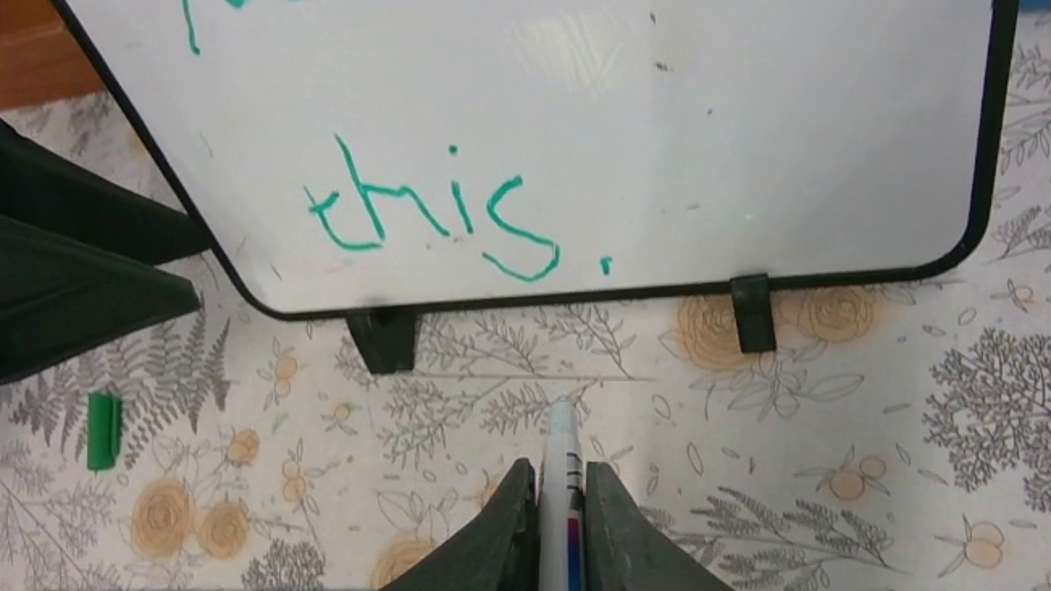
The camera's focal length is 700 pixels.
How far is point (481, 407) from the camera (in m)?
0.303
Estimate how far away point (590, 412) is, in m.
0.287
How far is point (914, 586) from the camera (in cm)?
23.6
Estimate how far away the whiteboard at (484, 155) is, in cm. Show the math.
True span ≈ 29.6 cm
Edges: (155, 155), (992, 155)
Span in the image = 992 − 155 = 837 px
Distance = focal length × true span / span in the image = 700 × 29.6 / 837 = 24.8 cm
